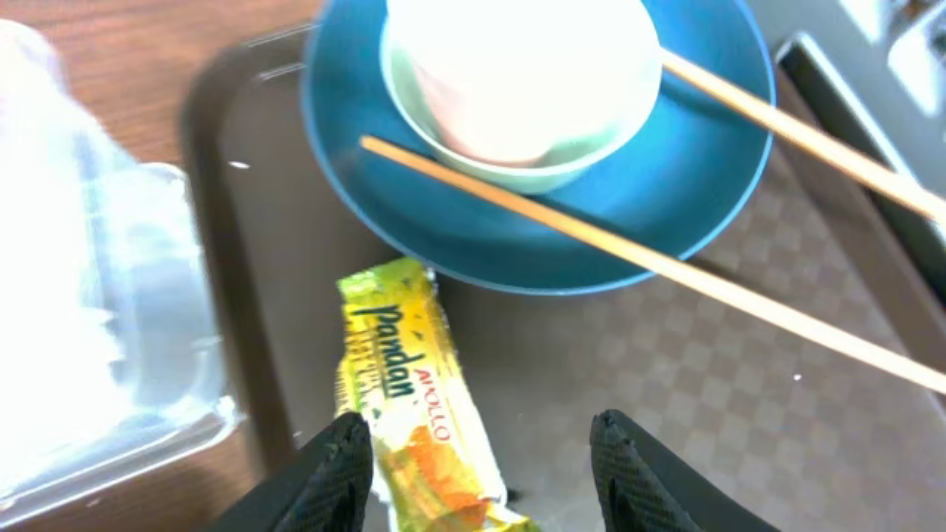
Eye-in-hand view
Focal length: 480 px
Work out whether, in its camera frame, the gripper shifts up or down to point straight at the snack wrapper. Answer: down
Is the snack wrapper leftwards compared to the claw? Answer yes or no. Answer: yes
Suppose you drive the end effector forward by 90 mm. Would you still come up short of the snack wrapper? Answer yes or no. Answer: no
